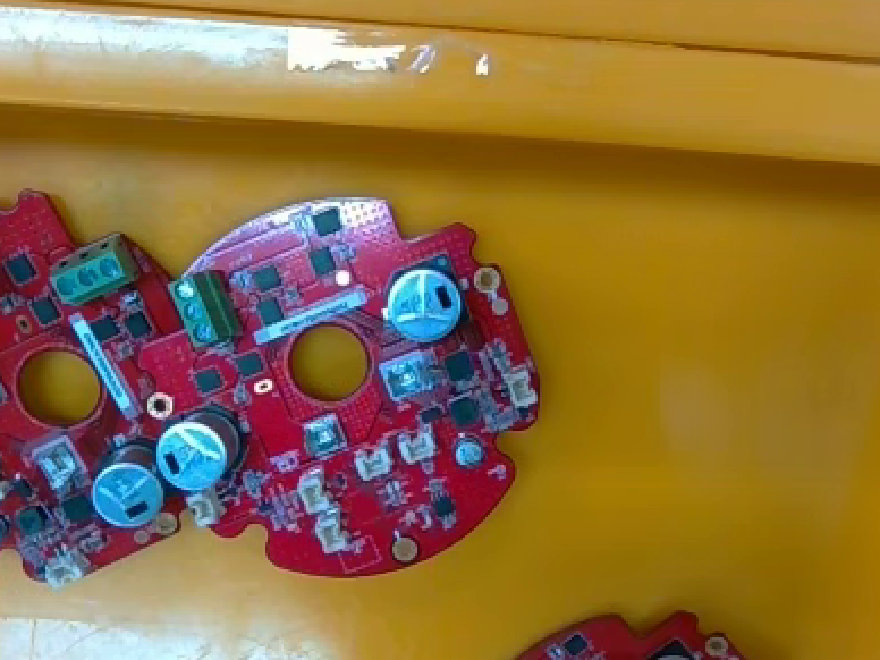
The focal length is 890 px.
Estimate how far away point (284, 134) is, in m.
0.202
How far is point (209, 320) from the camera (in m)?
0.198
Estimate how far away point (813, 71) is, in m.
0.139
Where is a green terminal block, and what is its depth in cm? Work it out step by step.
Pixel: (103, 266)
Opposite edges: (54, 292), (129, 254)
Apparent size = √((129 − 54)² + (292 − 254)²) = 84 px
Actual size ≈ 1.8 cm
Depth = focal length × actual size / apparent size = 890 × 1.8 / 84 = 19.1 cm
